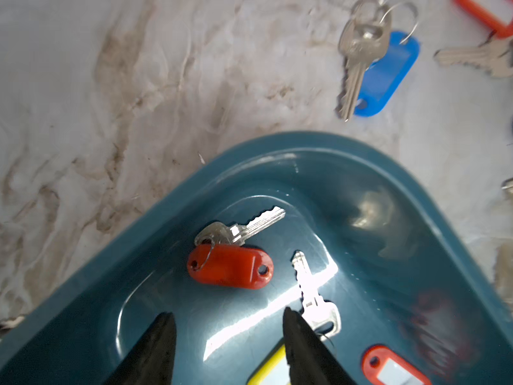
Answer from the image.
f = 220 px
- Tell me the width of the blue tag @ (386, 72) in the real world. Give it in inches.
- 0.7 inches
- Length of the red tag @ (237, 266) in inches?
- 1.9 inches
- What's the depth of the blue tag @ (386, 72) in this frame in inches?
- 4.6 inches
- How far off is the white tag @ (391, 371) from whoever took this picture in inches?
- 5.0 inches
